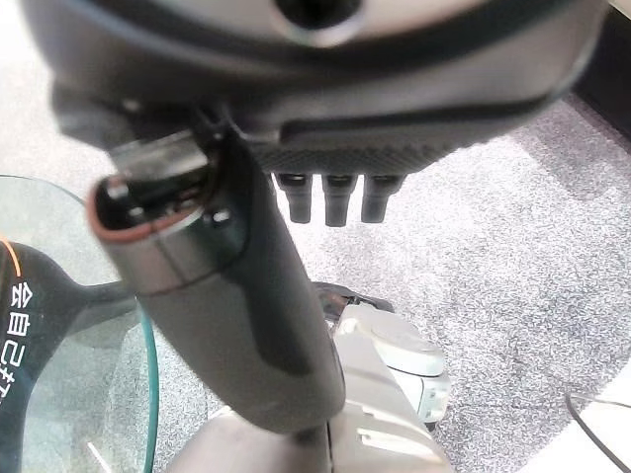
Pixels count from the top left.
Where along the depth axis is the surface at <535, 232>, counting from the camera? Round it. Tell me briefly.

About 22 inches from the camera.

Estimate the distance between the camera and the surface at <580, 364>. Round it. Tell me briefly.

Looks like 20 inches.

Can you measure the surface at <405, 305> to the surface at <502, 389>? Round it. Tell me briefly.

roughly 9 inches

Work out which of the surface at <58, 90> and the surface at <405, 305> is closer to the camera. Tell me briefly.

Going with the surface at <58, 90>.

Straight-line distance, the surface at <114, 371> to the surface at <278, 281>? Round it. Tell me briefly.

Roughly 31 inches.

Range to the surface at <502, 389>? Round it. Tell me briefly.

Depth: 21 inches.

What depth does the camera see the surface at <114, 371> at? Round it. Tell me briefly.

25 inches, roughly.

